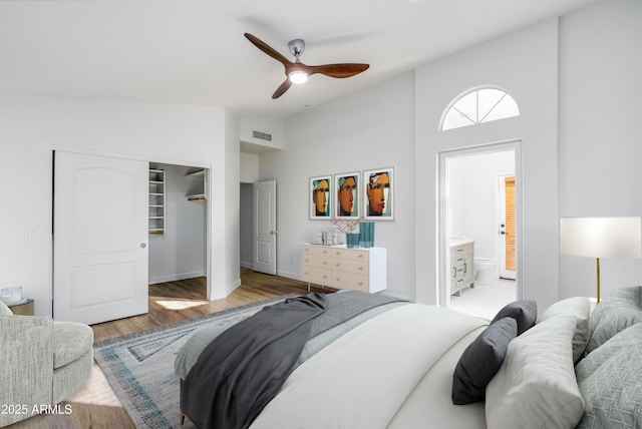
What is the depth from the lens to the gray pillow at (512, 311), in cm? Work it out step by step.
Edges: (492, 319), (536, 319)
True size parallel to the image plane ≈ 21.0 cm
Size in pixels = 536 − 492 = 44 px
Focal length ≈ 320 px
Distance from the camera = focal length × true size / size in pixels = 320 × 21.0 / 44 = 152.7 cm
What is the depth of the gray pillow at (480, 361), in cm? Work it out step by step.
Edges: (503, 317), (457, 405)
True size parallel to the image plane ≈ 35.2 cm
Size in pixels = √((503 − 457)² + (405 − 317)²) = 99 px
Distance from the camera = focal length × true size / size in pixels = 320 × 35.2 / 99 = 113.8 cm
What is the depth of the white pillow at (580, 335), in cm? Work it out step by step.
Edges: (542, 312), (582, 355)
True size parallel to the image plane ≈ 26.4 cm
Size in pixels = √((582 − 542)² + (355 − 312)²) = 59 px
Distance from the camera = focal length × true size / size in pixels = 320 × 26.4 / 59 = 143.2 cm
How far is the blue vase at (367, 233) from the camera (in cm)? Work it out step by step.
Edges: (367, 221), (367, 247)
True size parallel to the image plane ≈ 37.5 cm
Size in pixels = 247 − 221 = 26 px
Distance from the camera = focal length × true size / size in pixels = 320 × 37.5 / 26 = 461.5 cm
